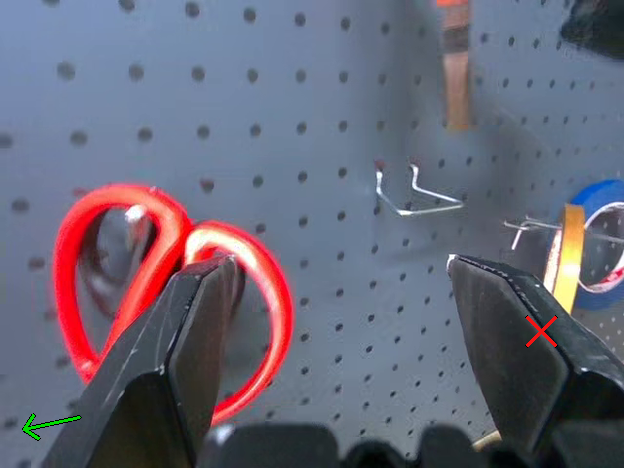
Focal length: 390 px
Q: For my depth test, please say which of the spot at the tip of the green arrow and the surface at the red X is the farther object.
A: spot at the tip of the green arrow
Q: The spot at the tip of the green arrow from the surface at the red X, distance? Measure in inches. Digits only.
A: 8.9
